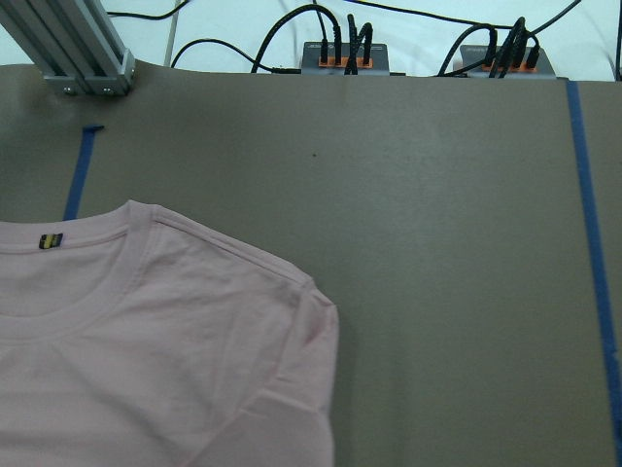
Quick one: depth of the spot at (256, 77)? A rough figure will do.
39 centimetres
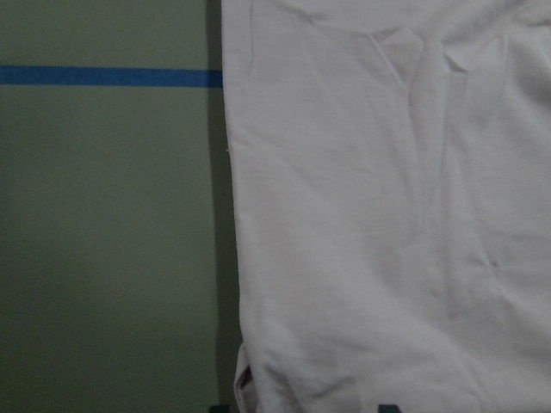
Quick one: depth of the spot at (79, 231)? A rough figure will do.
18 centimetres
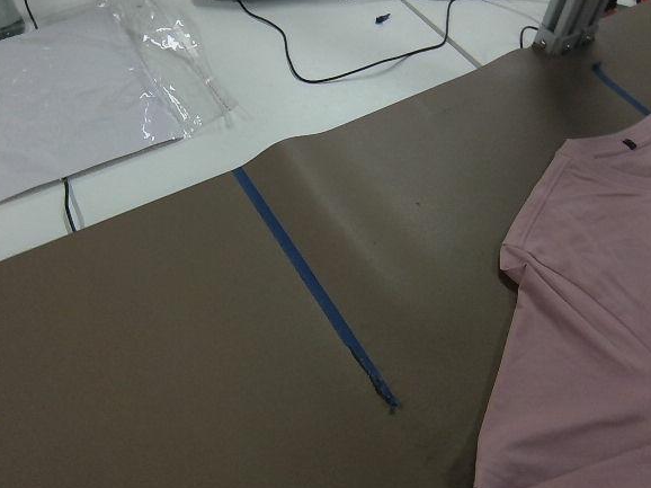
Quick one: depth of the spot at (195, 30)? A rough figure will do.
76 centimetres
